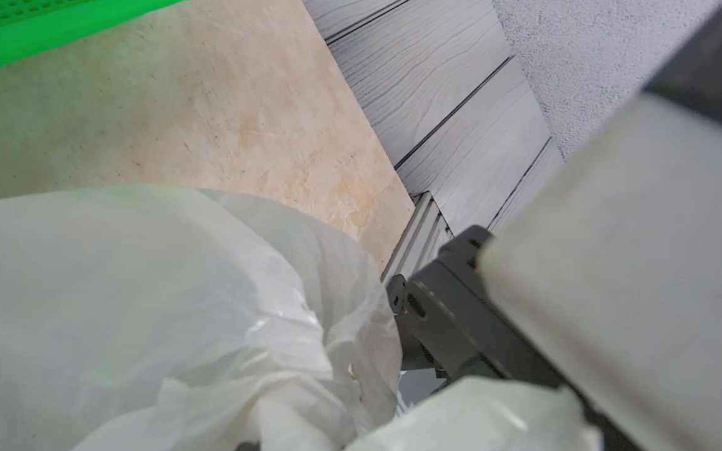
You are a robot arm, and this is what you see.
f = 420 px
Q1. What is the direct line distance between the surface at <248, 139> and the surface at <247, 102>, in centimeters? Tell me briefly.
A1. The surface at <247, 102> lies at a distance from the surface at <248, 139> of about 4 cm.

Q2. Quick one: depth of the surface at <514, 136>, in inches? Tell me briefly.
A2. The camera is separated from the surface at <514, 136> by 29 in.

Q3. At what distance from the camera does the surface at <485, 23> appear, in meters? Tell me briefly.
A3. The surface at <485, 23> appears at a camera distance of 0.65 m.

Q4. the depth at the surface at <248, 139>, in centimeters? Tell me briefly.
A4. The surface at <248, 139> is at a depth of 43 cm.

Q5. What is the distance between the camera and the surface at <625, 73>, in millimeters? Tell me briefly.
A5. From where the picture was taken, the surface at <625, 73> is about 627 mm away.

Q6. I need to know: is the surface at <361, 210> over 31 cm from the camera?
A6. Yes

